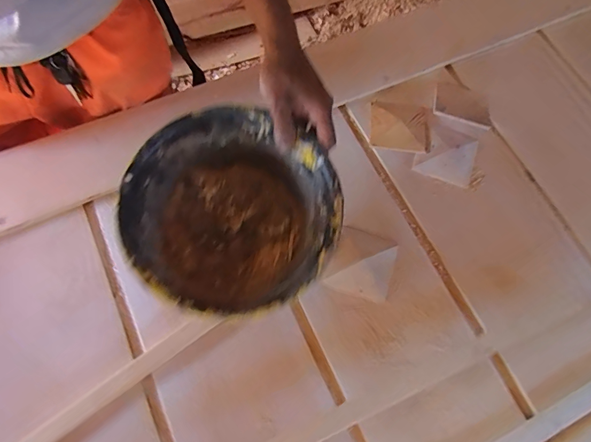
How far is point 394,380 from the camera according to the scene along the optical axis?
49.7 centimetres

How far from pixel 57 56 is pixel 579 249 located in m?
0.776

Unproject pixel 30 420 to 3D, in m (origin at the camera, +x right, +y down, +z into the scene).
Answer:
(-0.318, 0.239, 0.449)

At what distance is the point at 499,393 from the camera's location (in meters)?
0.503

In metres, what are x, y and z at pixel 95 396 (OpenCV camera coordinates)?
(-0.246, 0.216, 0.463)

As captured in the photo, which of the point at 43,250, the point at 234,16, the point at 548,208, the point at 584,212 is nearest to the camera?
the point at 43,250

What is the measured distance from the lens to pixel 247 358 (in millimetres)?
494

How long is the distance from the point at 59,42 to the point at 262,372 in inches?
18.51

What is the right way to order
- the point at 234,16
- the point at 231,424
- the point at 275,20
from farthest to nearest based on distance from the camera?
the point at 234,16 > the point at 231,424 > the point at 275,20

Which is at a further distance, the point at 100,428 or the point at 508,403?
the point at 508,403

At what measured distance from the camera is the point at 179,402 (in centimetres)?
47.2

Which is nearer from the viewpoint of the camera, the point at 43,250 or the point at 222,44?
the point at 43,250

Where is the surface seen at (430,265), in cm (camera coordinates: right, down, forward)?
(19.0, 6.3, 54.5)

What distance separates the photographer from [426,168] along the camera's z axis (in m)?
0.598

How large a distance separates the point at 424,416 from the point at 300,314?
0.646 ft

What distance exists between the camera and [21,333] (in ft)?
1.579

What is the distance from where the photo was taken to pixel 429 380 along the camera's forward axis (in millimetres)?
501

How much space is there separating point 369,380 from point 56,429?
1.261 feet

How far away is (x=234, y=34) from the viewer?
4.975 ft

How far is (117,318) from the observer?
1.631 ft

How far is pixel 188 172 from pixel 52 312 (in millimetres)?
259

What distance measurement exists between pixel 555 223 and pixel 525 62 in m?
0.356

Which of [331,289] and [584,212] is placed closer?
[331,289]
